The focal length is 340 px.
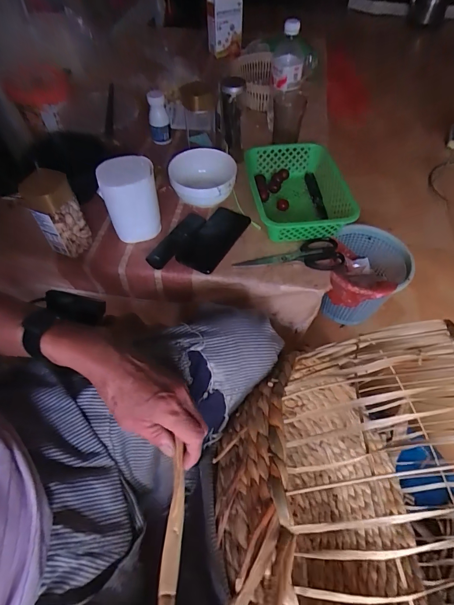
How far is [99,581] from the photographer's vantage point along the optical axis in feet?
1.17

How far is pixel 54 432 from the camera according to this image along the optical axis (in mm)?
403

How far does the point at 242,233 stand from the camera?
0.67 m

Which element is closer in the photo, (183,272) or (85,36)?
(183,272)

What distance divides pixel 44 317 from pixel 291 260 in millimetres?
416

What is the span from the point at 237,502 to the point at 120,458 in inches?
6.06

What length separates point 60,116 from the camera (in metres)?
0.79

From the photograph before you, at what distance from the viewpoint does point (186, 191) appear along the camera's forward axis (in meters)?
0.66

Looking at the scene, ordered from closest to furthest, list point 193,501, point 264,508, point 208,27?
point 264,508 → point 193,501 → point 208,27

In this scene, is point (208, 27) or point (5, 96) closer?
point (5, 96)

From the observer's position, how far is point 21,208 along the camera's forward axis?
2.321 ft

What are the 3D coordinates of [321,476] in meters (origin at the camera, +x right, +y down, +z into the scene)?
(0.210, 0.385, 0.763)

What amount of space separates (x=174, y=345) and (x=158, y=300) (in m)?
0.25

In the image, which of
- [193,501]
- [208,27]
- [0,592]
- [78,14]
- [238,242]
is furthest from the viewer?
[208,27]

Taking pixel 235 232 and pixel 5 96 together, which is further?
pixel 5 96

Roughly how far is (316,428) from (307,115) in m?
0.87

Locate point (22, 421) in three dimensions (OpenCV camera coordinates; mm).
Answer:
(-233, 136, 394)

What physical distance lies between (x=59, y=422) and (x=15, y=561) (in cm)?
15.3

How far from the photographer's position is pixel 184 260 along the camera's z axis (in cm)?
63.8

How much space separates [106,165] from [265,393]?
449 mm

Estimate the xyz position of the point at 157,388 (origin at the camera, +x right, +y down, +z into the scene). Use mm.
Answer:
(-73, 91, 362)

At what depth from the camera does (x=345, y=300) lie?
2.911 ft

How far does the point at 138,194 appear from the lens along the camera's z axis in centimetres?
57.5
